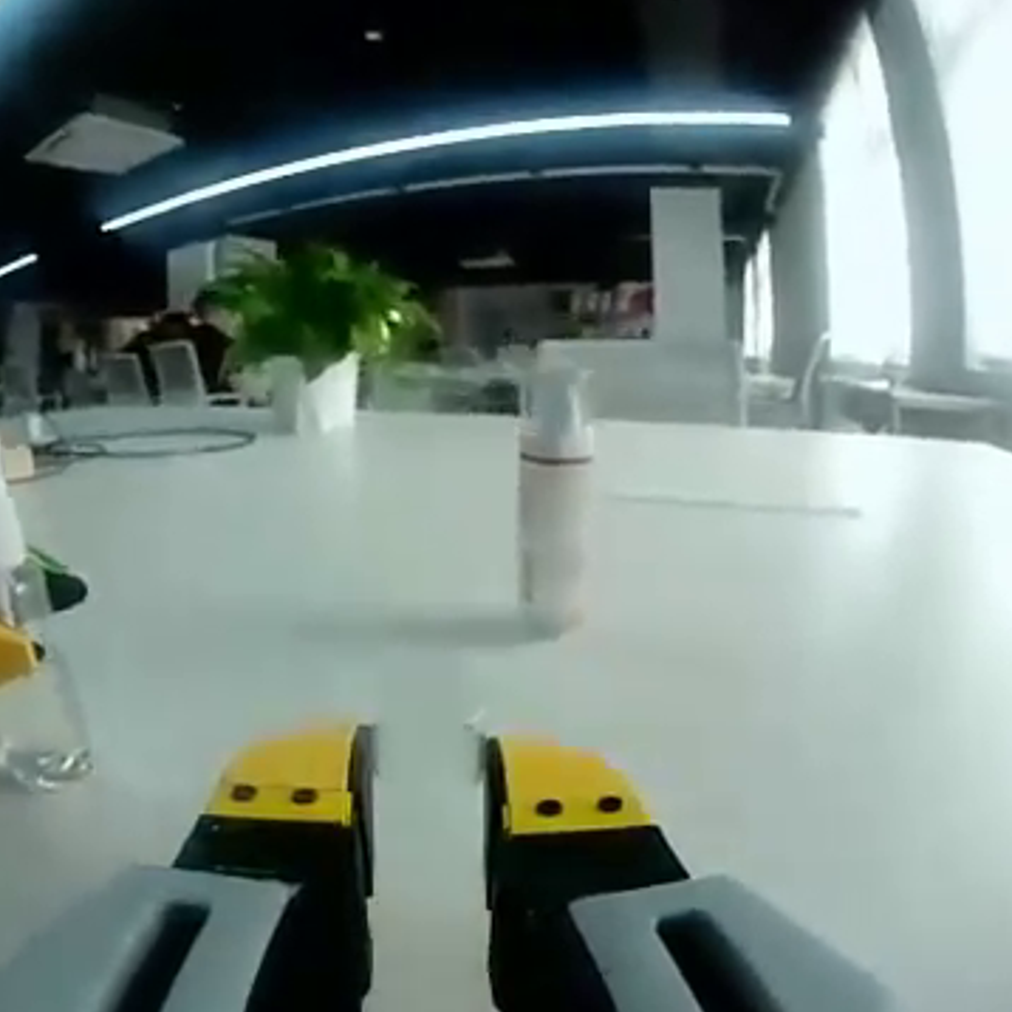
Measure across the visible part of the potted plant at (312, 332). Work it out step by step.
Physical span ≈ 25.0 cm
Edges: (265, 364), (394, 278)
Span in the image = √((394 - 265)² + (364 - 278)²) = 155 px
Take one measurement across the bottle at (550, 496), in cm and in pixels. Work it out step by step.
Physical span ≈ 3.2 cm
Edges: (522, 496), (593, 498)
Span in the image = √((593 - 522)² + (498 - 496)²) = 71 px
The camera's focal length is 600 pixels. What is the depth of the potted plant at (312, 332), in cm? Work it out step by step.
Distance from the camera = focal length × physical span / span in the image = 600 × 25.0 / 155 = 96.8 cm
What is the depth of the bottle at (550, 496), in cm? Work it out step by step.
Distance from the camera = focal length × physical span / span in the image = 600 × 3.2 / 71 = 27.0 cm
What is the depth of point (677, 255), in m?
4.684
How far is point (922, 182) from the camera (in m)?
1.724
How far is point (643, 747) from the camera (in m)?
0.174
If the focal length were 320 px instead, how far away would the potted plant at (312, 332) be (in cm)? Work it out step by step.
Distance from the camera = focal length × physical span / span in the image = 320 × 25.0 / 155 = 51.6 cm
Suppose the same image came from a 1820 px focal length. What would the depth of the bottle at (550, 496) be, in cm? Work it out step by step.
Distance from the camera = focal length × physical span / span in the image = 1820 × 3.2 / 71 = 82.0 cm
